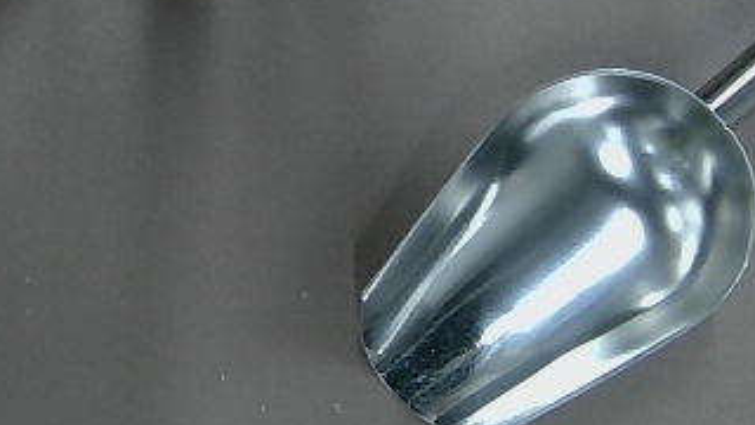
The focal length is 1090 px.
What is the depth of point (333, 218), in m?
0.422
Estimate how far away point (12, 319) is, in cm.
41.6
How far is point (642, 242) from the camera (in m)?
0.394
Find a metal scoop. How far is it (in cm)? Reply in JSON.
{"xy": [593, 232], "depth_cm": 39.5}
